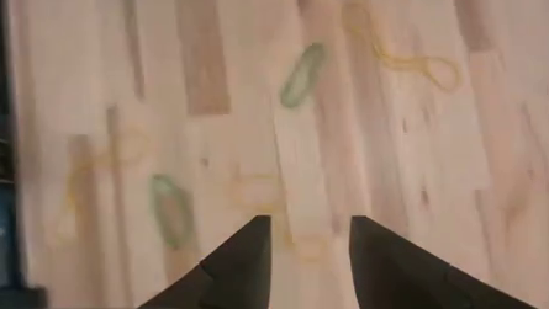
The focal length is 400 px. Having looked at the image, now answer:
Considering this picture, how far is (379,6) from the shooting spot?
448mm

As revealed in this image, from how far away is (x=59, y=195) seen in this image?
416 millimetres

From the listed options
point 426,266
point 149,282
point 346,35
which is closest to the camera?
point 426,266

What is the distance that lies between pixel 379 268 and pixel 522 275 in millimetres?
418

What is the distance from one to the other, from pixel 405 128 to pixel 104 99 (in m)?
0.326

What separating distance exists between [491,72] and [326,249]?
267 millimetres

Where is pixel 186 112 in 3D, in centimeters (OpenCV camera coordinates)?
(-9.4, -4.5, 43.0)

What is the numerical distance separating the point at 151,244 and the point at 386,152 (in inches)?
10.46

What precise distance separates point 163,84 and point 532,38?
0.412 m

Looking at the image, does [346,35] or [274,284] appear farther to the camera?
[346,35]

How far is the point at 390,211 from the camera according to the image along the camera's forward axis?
16.51 inches

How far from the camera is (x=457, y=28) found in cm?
44.6

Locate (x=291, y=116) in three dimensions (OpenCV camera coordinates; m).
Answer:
(0.018, -0.041, 0.431)

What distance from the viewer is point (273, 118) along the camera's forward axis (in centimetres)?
43.0

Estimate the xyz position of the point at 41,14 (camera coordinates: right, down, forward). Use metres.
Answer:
(-0.259, -0.156, 0.442)

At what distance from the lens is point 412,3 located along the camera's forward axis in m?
0.449

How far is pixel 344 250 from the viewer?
16.29 inches

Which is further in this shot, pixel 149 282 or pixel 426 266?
pixel 149 282

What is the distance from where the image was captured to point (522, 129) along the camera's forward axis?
43.2cm

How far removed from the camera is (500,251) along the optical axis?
41.5cm

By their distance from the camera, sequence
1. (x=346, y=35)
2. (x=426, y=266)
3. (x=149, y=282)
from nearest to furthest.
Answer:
(x=426, y=266), (x=149, y=282), (x=346, y=35)

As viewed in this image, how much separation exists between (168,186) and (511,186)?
1.195 feet

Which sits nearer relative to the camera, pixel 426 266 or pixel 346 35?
pixel 426 266
